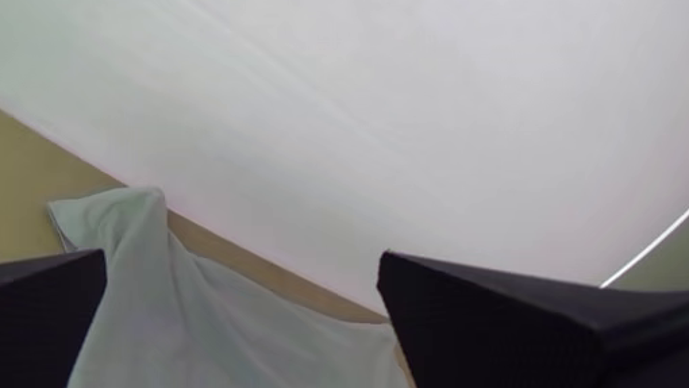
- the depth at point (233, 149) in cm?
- ~54.0 centimeters
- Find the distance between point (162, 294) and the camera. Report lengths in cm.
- ~46.4 centimeters
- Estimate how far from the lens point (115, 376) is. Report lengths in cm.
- ~36.0 centimeters
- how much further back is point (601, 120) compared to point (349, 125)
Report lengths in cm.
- ~11.4 centimeters
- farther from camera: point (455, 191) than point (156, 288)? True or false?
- true
